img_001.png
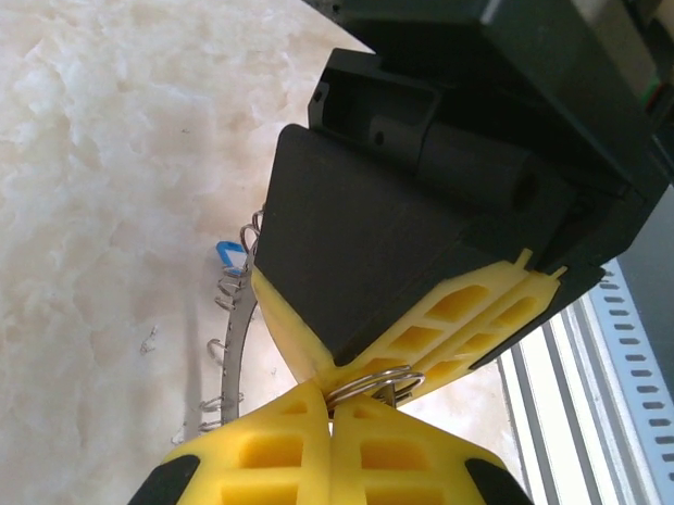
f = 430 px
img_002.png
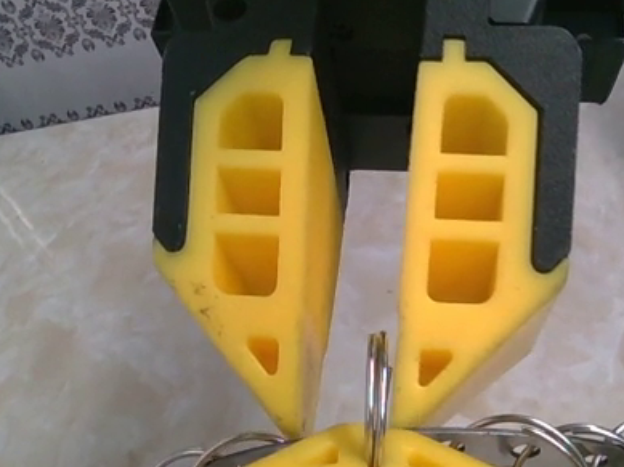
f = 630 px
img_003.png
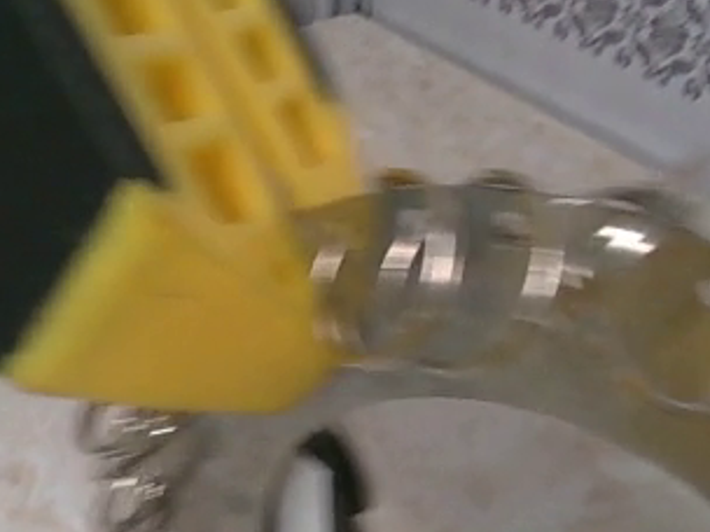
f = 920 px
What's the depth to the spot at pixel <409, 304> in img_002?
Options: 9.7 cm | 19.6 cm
9.7 cm
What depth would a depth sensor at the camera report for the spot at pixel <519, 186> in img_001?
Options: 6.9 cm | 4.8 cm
6.9 cm
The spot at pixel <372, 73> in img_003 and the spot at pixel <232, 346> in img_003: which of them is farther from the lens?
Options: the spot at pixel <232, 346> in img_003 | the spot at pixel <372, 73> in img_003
the spot at pixel <372, 73> in img_003
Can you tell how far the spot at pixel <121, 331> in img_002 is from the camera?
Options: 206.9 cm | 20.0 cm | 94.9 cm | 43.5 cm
43.5 cm
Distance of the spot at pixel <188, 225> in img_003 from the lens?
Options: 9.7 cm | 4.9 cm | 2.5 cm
9.7 cm
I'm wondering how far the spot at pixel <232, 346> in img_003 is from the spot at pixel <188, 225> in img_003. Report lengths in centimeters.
1.9 cm
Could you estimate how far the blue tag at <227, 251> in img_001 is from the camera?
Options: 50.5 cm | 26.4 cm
26.4 cm
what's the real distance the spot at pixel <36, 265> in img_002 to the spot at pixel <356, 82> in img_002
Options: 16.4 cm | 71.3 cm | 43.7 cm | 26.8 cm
43.7 cm
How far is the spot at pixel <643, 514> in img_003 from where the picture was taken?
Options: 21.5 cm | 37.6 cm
37.6 cm
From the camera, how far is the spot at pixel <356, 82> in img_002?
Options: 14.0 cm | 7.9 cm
14.0 cm
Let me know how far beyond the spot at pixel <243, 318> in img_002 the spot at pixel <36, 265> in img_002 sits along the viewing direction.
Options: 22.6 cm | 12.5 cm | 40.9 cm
40.9 cm
